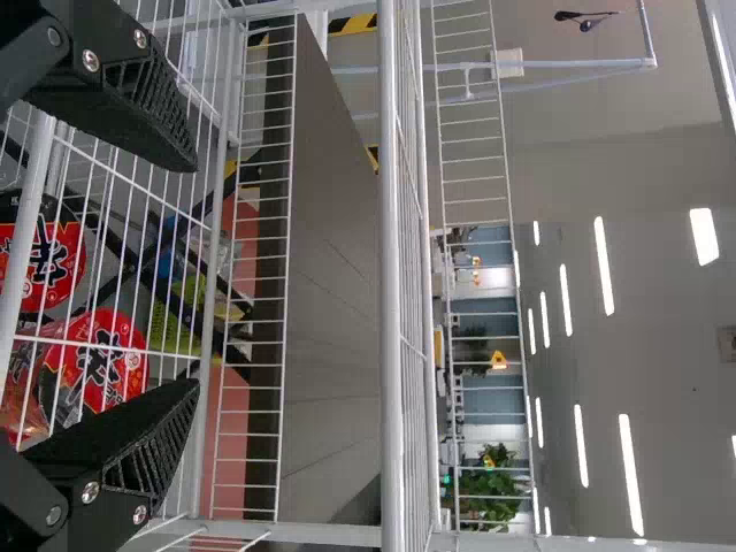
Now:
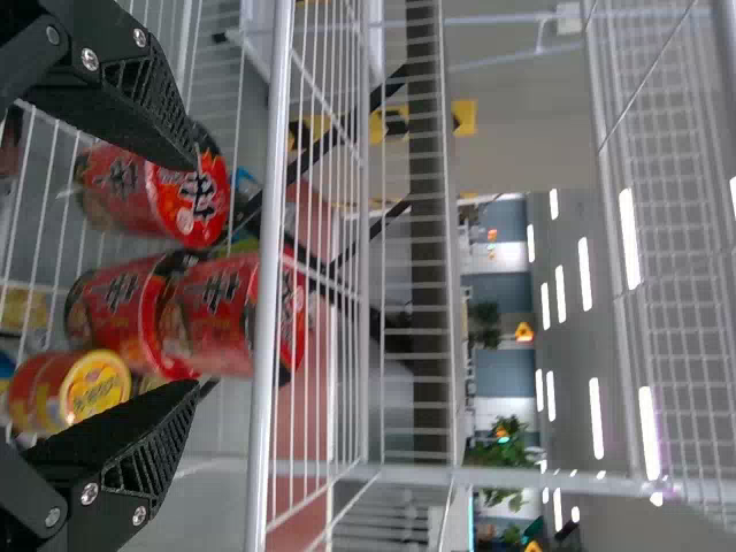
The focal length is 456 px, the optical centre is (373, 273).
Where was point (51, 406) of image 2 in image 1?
hidden
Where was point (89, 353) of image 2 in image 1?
hidden
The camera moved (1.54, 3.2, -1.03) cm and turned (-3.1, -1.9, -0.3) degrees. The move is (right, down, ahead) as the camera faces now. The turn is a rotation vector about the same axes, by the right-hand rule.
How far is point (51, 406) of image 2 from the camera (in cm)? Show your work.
Match in image 1: hidden, so can't triangulate
Depth by eye ≈ 37.5 cm
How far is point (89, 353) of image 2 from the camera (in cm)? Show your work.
Match in image 1: hidden, so can't triangulate
Depth by eye ≈ 40.6 cm
